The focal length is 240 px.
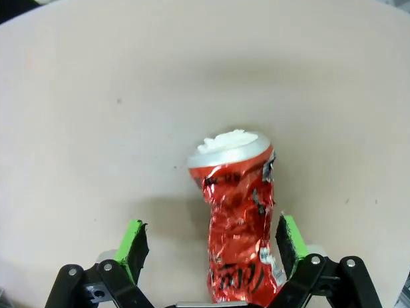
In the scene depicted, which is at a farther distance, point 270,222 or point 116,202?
point 116,202

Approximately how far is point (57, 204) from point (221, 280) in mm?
148

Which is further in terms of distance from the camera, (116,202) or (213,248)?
(116,202)

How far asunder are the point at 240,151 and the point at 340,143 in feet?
0.32

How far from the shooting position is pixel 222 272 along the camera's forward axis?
0.469 feet

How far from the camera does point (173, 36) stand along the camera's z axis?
16.0 cm

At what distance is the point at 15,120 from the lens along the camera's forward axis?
0.555ft

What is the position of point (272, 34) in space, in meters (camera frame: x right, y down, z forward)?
(0.050, -0.088, 0.158)

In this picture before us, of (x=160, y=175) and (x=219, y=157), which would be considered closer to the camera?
(x=219, y=157)

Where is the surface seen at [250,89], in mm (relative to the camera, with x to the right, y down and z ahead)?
(32, -45, 164)

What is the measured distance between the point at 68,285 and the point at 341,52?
0.740 ft

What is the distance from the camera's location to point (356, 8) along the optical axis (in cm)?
15.1

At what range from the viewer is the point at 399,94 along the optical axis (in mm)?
161

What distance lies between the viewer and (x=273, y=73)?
16.2cm

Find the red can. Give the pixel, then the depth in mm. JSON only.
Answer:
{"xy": [242, 228], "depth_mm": 139}

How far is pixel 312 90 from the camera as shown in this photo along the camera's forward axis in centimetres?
16.4

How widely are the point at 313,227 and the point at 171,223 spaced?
0.11m

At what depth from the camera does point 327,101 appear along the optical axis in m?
0.16
